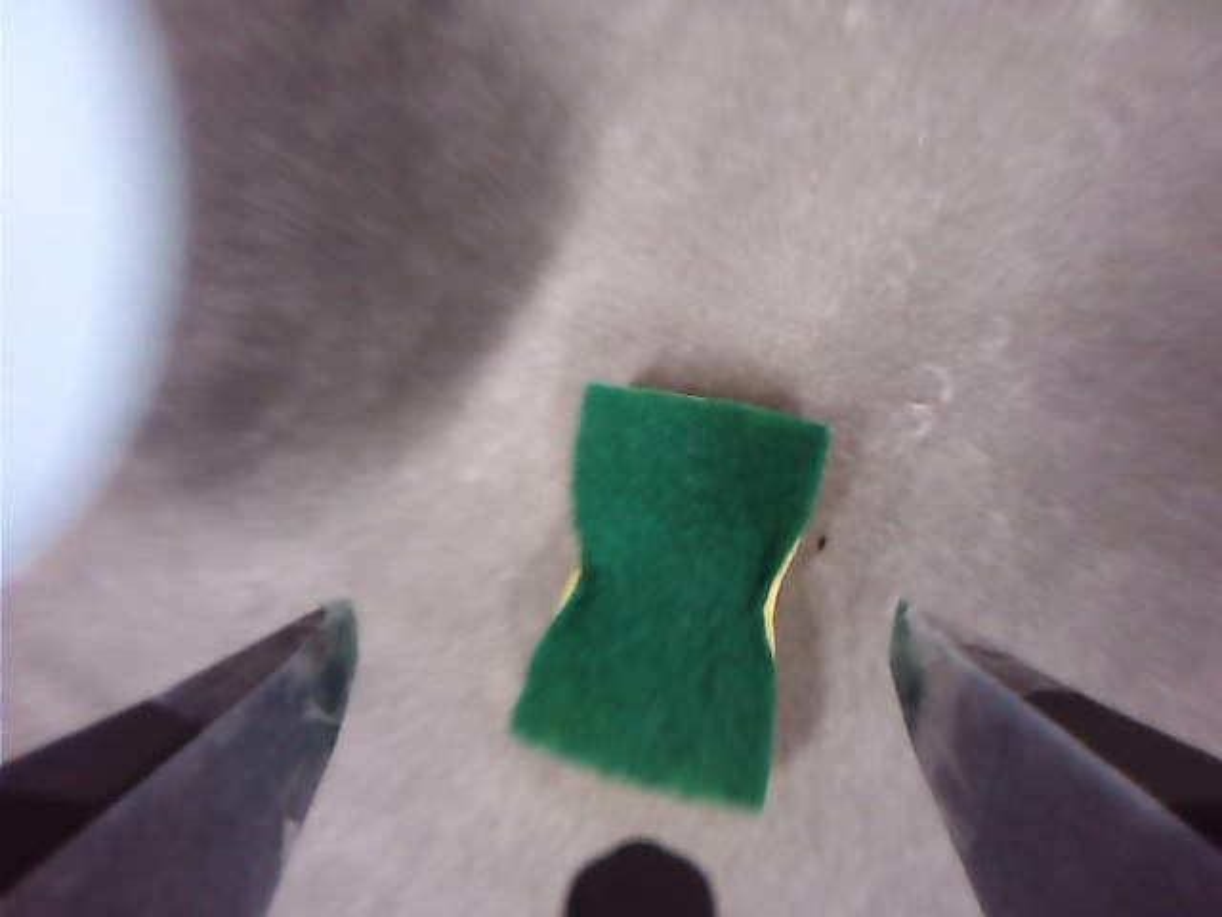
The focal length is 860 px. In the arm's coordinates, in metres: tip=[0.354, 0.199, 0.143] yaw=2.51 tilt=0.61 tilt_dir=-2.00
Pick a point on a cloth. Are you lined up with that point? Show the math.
Cloth: pixel (678, 595)
Spot straight below the gripper: (670, 637)
Error right in the image ~ 0.002 m
Error up in the image ~ 0.010 m
Image right, in the arm's axes = (cos(yaw), sin(yaw)) = (cos(2.51), sin(2.51)) = (-0.807, 0.590)
Image up, in the arm's axes = (-sin(yaw), cos(yaw)) = (-0.590, -0.807)
Move = error right * image right + error up * image up = 0.002 * (-0.807, 0.590) + 0.010 * (-0.590, -0.807) = (-0.008, -0.007) m
Goal = tip + move = (0.354, 0.199) + (-0.008, -0.007) = (0.346, 0.192) m
Distance to move = sqrt((-0.008)**2 + (-0.007)**2) = 0.011 m
Lined up (within 0.02 m)? 0.011 < 0.02, so yes
